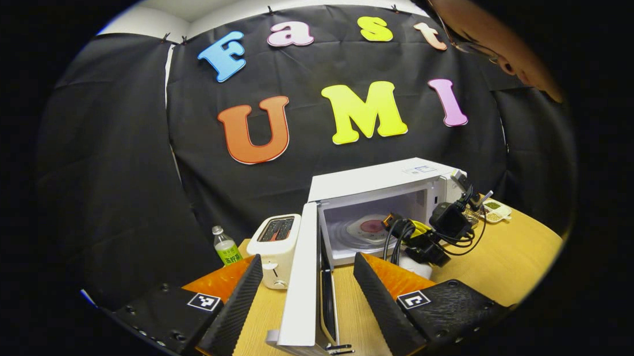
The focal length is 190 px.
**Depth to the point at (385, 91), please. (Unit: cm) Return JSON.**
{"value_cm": 68.4}

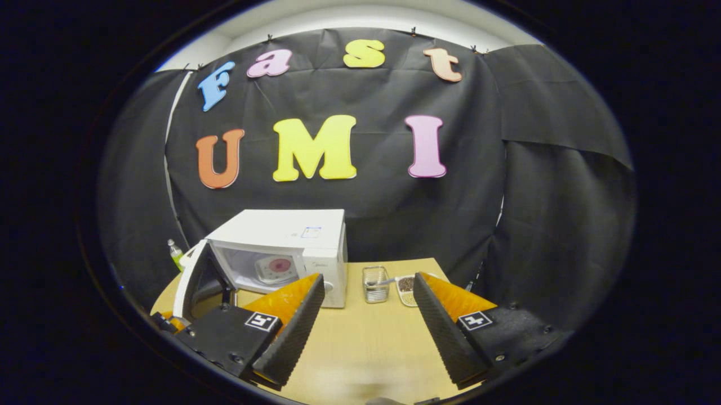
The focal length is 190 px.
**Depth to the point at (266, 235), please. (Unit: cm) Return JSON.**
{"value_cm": 45.3}

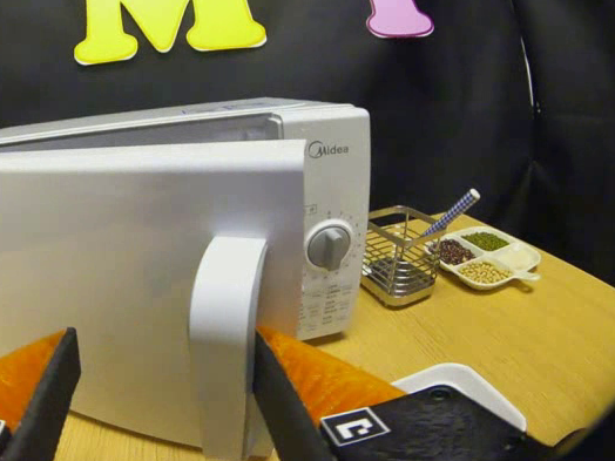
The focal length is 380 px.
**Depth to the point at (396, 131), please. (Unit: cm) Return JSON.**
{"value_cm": 72.5}

